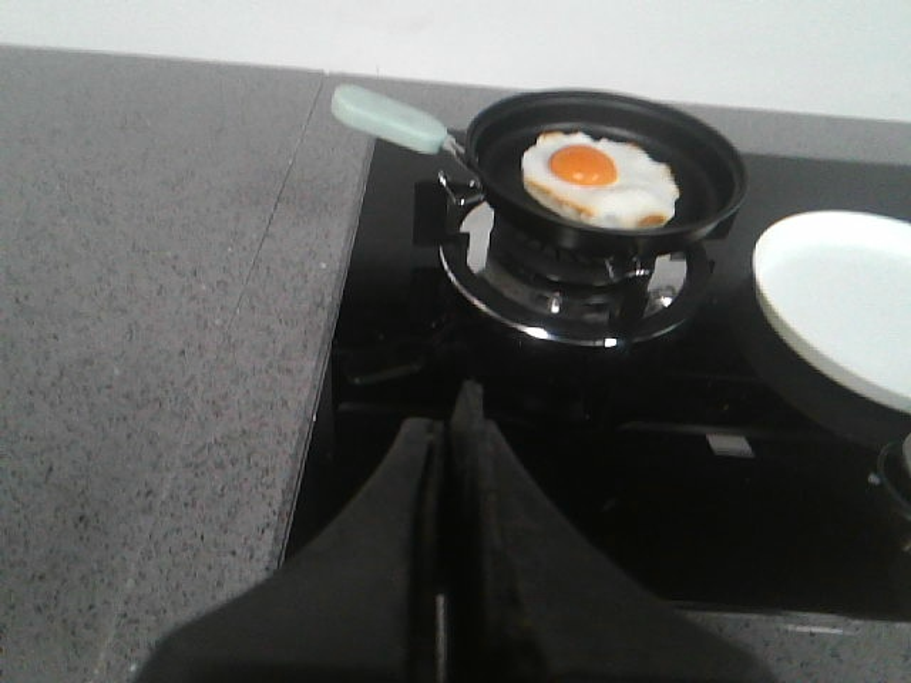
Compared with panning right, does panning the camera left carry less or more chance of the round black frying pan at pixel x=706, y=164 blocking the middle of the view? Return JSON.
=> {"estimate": "less"}
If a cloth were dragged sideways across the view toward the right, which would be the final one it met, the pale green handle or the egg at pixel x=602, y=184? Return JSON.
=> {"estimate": "the egg"}
